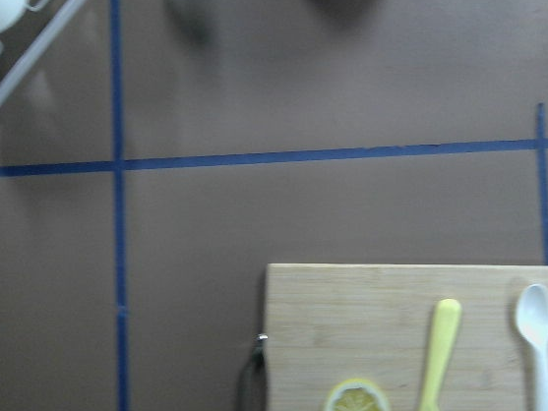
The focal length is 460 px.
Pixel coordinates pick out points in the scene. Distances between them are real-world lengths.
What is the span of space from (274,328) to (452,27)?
0.334 meters

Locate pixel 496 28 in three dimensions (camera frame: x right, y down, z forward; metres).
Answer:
(0.216, -0.172, 0.443)

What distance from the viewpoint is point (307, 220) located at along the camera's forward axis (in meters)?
0.430

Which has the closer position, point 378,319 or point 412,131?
point 378,319

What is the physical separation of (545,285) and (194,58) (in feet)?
1.276

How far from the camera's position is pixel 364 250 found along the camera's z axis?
0.428 meters

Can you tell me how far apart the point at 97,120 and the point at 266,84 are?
0.163 metres

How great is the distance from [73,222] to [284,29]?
10.66 inches

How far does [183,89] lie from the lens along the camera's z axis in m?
0.440

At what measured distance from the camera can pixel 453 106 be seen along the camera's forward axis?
1.436 ft

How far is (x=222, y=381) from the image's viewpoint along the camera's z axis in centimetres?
41.9

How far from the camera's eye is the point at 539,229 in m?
0.428

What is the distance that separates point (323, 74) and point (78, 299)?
0.312 m

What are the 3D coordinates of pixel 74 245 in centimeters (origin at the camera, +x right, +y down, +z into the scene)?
(-18.6, 3.7, 42.9)

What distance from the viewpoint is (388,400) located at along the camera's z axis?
403 millimetres

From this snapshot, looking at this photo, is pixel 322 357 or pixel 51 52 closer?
pixel 322 357

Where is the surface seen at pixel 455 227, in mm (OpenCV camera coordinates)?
(171, 21, 429)

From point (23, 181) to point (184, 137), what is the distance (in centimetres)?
15.6

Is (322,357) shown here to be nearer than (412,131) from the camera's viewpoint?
Yes

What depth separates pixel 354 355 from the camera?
0.407m

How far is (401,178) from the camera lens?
43.3cm
